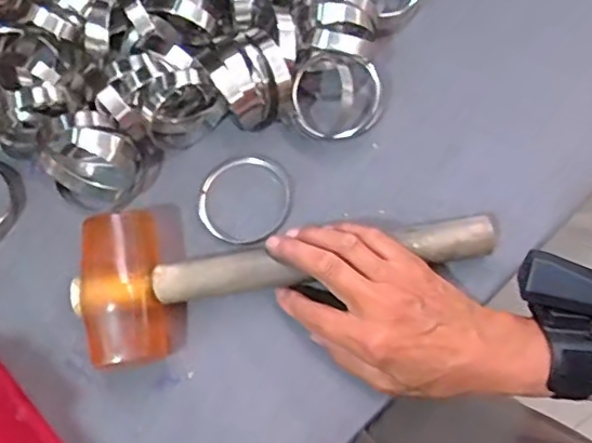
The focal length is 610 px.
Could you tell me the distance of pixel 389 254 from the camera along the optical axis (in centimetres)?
41.7

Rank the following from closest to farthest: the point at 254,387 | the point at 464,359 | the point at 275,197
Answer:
the point at 464,359, the point at 254,387, the point at 275,197

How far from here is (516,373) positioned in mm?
402

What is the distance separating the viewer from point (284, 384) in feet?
1.450

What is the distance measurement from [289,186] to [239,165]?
4.4 centimetres

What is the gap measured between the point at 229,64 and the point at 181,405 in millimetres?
251

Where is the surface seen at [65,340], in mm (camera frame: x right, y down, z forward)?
(-177, 92, 471)

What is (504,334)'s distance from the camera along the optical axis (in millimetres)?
411

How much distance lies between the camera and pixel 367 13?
1.507ft

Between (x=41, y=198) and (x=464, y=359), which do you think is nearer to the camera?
(x=464, y=359)

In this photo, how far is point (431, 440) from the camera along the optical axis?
564 millimetres

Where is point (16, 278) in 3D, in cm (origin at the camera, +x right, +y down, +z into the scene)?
(-22.4, 4.6, 49.4)

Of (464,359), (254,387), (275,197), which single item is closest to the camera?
(464,359)

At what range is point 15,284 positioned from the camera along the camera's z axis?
0.493 metres

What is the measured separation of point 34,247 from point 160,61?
0.604ft

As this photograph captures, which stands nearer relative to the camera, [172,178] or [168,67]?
[168,67]

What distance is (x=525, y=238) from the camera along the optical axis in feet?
1.495

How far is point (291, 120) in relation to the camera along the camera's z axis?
1.599 feet

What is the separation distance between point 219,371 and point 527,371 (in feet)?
0.709

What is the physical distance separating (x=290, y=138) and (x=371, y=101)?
0.073 metres

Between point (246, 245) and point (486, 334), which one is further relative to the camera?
point (246, 245)

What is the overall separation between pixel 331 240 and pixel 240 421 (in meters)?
0.147

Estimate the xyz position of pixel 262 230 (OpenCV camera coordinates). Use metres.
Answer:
(-0.026, 0.007, 0.483)
